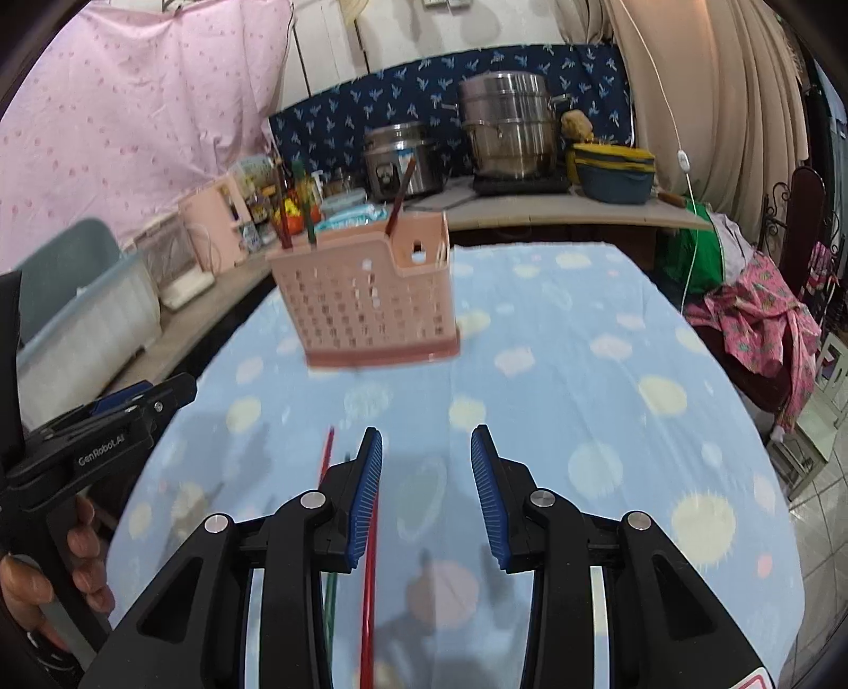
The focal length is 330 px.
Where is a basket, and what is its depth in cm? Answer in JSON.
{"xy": [366, 297], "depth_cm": 31.7}
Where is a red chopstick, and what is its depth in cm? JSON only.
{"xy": [369, 606], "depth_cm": 17.0}
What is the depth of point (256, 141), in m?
1.03
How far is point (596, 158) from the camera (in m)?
0.61
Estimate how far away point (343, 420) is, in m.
0.31
